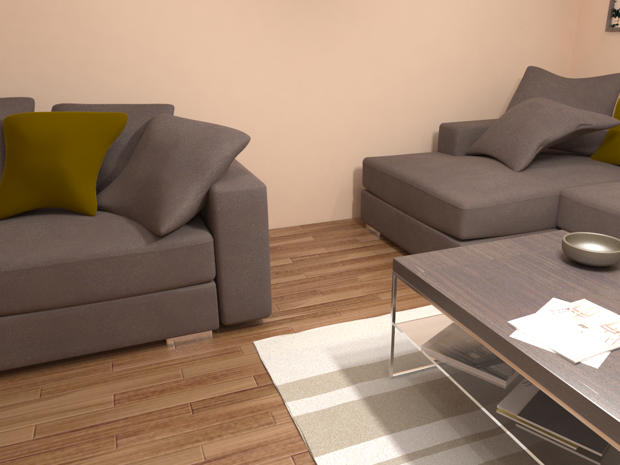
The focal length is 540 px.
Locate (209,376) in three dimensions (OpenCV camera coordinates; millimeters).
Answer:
(-437, 627, 2340)

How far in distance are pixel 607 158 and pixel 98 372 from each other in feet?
10.9

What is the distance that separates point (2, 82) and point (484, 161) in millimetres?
3054

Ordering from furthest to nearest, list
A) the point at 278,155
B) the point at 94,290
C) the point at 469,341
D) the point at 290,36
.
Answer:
the point at 278,155 > the point at 290,36 > the point at 94,290 > the point at 469,341

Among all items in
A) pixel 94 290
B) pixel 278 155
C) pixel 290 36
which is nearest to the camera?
pixel 94 290

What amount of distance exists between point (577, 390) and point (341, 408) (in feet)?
3.28

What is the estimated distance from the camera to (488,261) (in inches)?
81.5

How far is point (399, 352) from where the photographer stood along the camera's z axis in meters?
2.48

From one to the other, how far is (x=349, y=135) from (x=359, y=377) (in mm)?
2281

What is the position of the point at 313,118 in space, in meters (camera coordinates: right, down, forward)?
(0.02, -0.85, 3.98)

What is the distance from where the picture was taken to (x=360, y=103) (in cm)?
407

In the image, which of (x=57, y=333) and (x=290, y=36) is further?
(x=290, y=36)

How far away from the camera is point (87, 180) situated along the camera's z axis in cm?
262

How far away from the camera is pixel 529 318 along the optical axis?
5.37 ft

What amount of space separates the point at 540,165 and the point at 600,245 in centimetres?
148

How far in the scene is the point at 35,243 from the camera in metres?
2.32

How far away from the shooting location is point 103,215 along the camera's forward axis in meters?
2.61

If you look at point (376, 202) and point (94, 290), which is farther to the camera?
point (376, 202)

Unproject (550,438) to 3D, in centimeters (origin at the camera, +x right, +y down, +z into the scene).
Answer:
(70, 60, 157)

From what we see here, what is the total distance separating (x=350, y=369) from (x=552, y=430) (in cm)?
95

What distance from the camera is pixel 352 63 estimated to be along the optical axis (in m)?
3.95

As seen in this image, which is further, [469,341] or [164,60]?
[164,60]

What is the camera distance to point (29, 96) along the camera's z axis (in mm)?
3285
